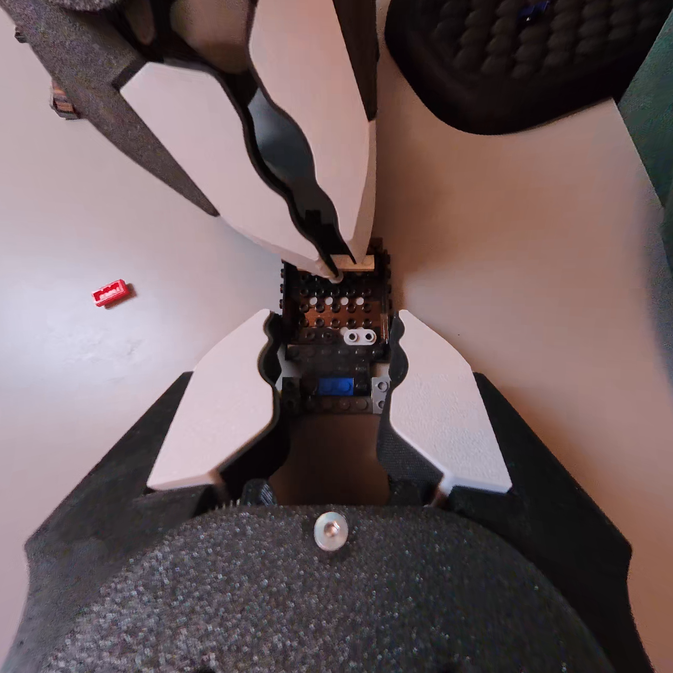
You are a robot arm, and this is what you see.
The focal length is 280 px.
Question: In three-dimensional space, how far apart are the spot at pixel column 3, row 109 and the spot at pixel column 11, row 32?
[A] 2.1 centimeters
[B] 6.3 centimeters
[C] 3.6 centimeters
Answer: B

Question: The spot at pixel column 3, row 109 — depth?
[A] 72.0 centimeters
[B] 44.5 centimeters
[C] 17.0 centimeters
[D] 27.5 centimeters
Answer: C

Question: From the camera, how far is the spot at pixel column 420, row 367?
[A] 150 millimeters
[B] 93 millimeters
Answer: B

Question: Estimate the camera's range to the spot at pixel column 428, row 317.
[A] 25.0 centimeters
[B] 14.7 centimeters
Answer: B

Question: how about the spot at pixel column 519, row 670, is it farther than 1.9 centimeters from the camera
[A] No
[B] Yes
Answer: B

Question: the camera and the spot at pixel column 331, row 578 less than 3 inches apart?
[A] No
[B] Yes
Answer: B

